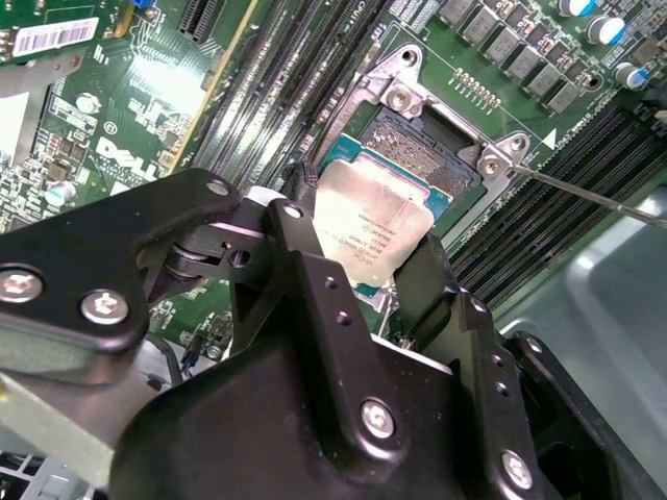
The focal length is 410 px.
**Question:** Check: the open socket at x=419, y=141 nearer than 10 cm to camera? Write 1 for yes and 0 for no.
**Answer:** 0

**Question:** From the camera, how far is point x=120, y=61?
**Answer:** Relative to the camera, point x=120, y=61 sits at a depth of 15.2 cm.

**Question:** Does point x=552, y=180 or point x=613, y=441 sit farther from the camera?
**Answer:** Checking point x=552, y=180 against point x=613, y=441, the farther from the camera turns out to be point x=552, y=180.

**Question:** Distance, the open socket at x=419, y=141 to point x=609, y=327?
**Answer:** Measured point to point, the open socket at x=419, y=141 and point x=609, y=327 are 10.8 cm apart.

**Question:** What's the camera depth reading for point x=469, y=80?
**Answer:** The depth of point x=469, y=80 is 15.2 cm.

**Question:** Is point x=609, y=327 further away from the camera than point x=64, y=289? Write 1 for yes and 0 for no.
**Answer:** 1

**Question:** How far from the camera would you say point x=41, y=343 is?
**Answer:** From where the picture was taken, point x=41, y=343 is about 5.5 cm away.

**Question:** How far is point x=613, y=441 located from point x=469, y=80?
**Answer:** Straight-line distance, point x=613, y=441 to point x=469, y=80: 12.2 cm.

